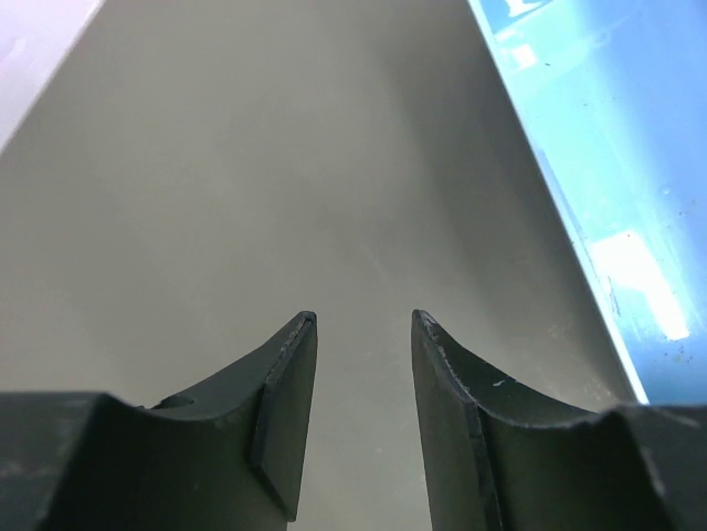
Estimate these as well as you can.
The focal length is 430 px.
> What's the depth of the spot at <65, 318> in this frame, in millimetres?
262 millimetres.
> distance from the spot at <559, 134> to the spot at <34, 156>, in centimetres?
28.3 centimetres.
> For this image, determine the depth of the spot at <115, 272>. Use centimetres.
24.4 centimetres.
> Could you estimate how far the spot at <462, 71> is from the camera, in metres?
0.169 metres.
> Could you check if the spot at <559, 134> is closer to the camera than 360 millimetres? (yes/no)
Yes.
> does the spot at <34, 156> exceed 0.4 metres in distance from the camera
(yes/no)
No.
